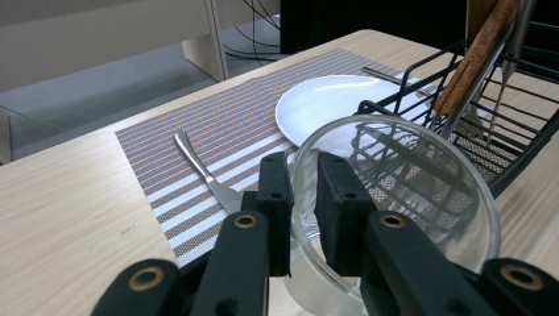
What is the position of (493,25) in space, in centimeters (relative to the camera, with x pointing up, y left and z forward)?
(8.5, -13.7, 18.0)

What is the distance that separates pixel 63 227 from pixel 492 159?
45.4 cm

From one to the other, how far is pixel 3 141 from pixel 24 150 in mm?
92

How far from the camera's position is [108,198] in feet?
1.026

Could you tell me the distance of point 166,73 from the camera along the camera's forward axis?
2.022 meters

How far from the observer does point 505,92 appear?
43.2cm

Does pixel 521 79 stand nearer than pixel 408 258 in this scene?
No

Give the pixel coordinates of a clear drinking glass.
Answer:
(408, 191)

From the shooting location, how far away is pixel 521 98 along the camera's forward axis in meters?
0.420

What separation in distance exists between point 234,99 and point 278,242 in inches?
15.64

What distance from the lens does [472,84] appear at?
0.197m

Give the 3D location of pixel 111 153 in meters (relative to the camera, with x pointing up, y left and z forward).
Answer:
(0.007, 0.218, 0.369)

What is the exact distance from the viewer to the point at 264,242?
2.54 inches

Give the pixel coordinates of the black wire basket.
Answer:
[514,124]

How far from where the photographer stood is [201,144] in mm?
373

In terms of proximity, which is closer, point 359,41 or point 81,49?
point 359,41

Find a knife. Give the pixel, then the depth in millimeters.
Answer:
[203, 174], 325 millimeters

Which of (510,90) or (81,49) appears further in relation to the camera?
(81,49)

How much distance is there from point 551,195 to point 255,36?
2.243 meters

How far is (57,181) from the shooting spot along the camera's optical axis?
0.336 meters
